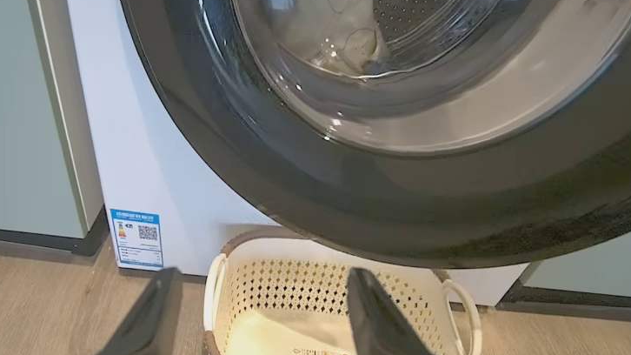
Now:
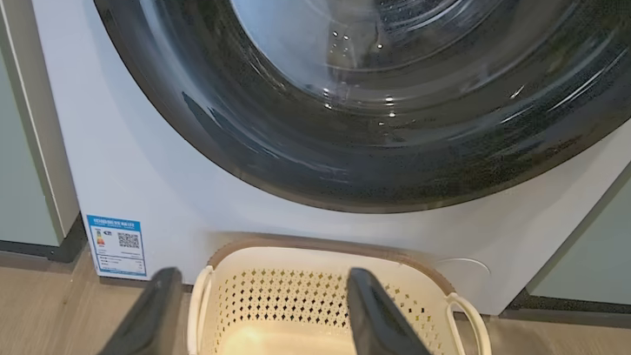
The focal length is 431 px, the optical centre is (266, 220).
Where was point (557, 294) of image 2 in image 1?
[550, 285]
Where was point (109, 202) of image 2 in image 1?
[132, 195]
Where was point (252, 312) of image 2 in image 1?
[261, 301]
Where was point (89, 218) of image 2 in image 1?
[112, 212]
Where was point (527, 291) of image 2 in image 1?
[521, 282]
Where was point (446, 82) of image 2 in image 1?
[437, 84]
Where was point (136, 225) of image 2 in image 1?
[155, 218]
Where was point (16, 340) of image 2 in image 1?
[43, 325]
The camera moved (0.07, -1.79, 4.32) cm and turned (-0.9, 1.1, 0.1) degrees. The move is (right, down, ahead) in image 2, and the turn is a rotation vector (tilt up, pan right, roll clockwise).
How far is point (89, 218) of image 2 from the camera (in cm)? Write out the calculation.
Same point in image 1: (112, 212)
Lens distortion: small
Corrected for the turn = (112, 212) rotated by (0.9, -1.1, -0.1) degrees = (103, 205)
Disparity in x = 103 - 89 = 14 px
Pixels from centre = 103 - 266 = -163 px
Depth = (focal length × move right - pixels from centre × move ahead) / disparity = (431 × 0.07 - (-163) × 4.32) / 14 = (30.17 - (-704.16)) / 14 = 734.33 / 14 = 52.5 cm
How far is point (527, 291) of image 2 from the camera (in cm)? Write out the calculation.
Same point in image 1: (521, 282)
Lens distortion: small
Corrected for the turn = (521, 282) rotated by (0.9, -1.1, -0.1) degrees = (510, 274)
Disparity in x = 510 - 527 = -17 px
Pixels from centre = 510 - 266 = 244 px
Depth = (focal length × move right - pixels from centre × move ahead) / disparity = (431 × 0.07 - 244 × 4.32) / (-17) = (30.17 - 1054.08) / (-17) = -1023.91 / (-17) = 60.2 cm
